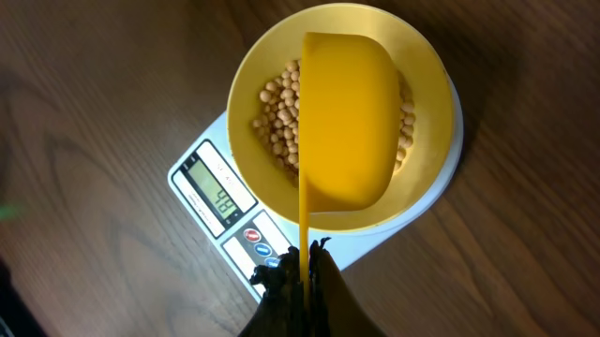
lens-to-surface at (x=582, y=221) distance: 205 millimeters
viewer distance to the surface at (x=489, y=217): 218 millimeters
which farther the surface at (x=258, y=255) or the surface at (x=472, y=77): the surface at (x=258, y=255)
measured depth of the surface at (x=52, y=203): 317 millimeters
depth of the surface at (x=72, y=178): 308 millimeters
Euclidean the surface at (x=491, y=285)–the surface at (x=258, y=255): 177 millimeters
